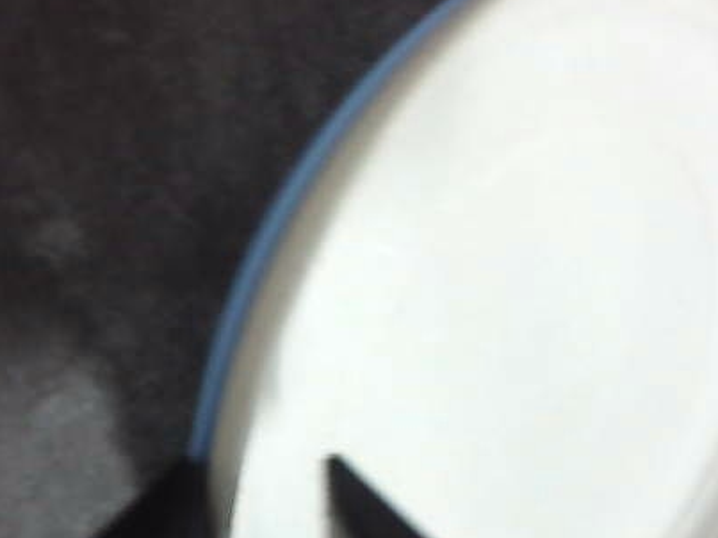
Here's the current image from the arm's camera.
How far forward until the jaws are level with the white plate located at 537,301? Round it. approximately 0.06 meters
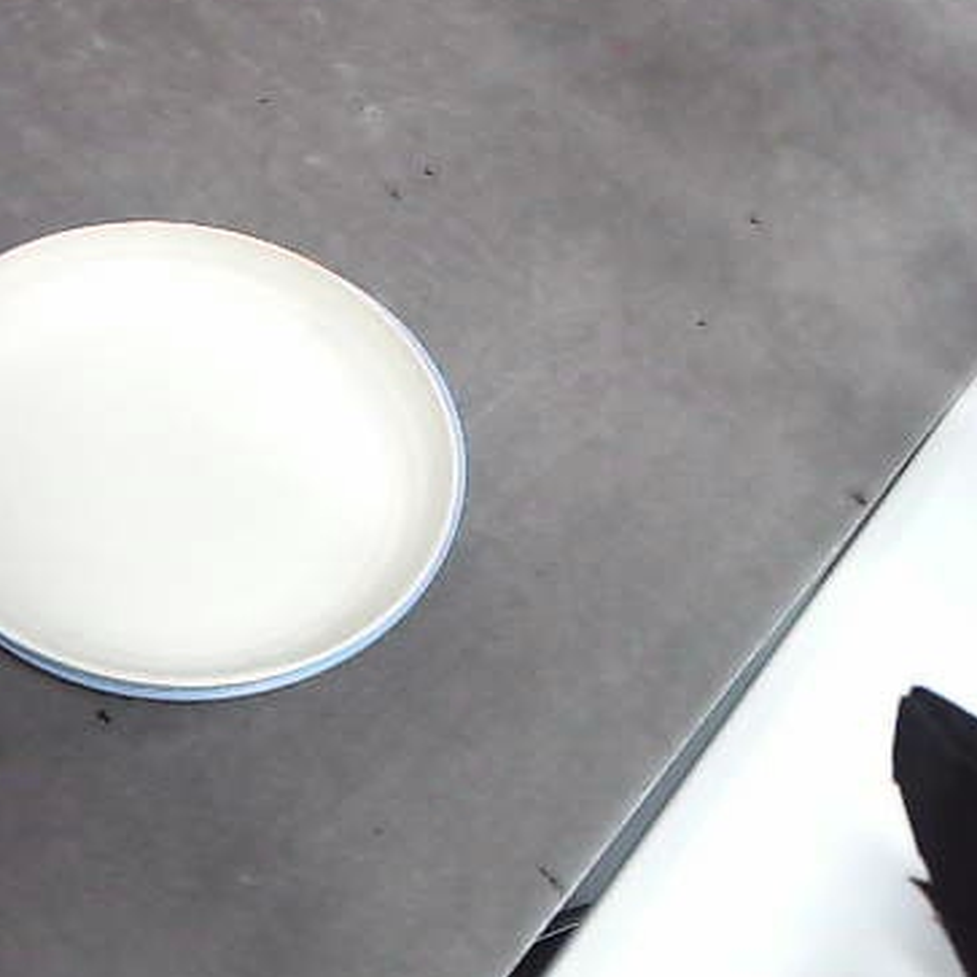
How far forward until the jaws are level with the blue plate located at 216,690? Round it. approximately 0.25 meters
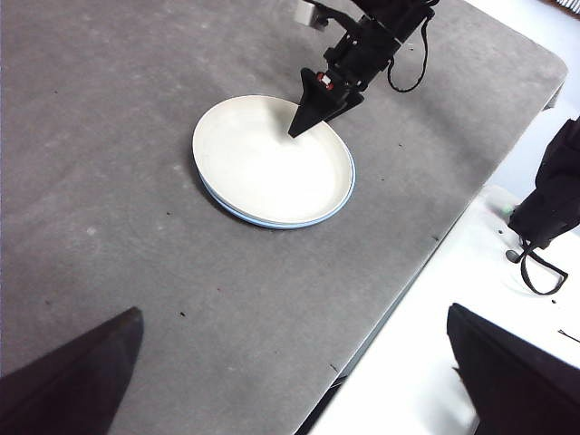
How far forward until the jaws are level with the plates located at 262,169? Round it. approximately 0.41 meters
